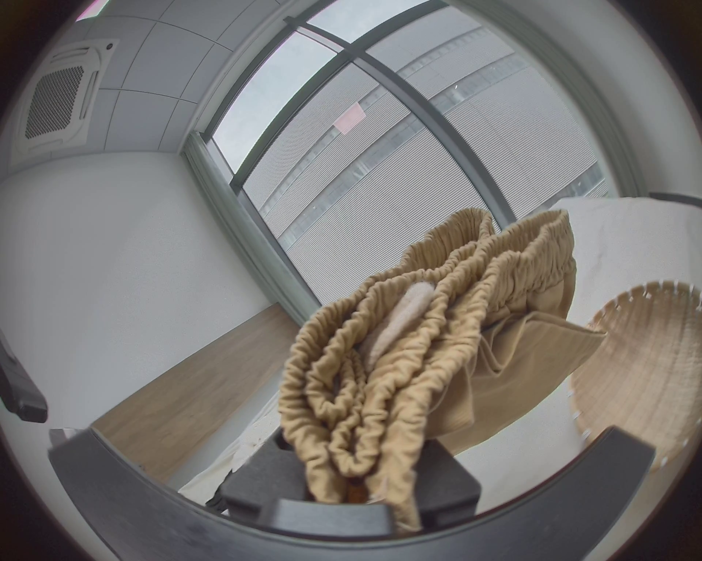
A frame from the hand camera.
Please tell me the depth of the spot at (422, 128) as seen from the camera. about 82.6 cm
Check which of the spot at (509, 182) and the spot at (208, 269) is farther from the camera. the spot at (208, 269)
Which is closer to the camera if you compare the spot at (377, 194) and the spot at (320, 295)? the spot at (377, 194)
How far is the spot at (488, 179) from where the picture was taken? about 76.9 cm
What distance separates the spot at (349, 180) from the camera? about 107.3 cm
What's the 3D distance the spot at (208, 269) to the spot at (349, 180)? about 114.4 cm
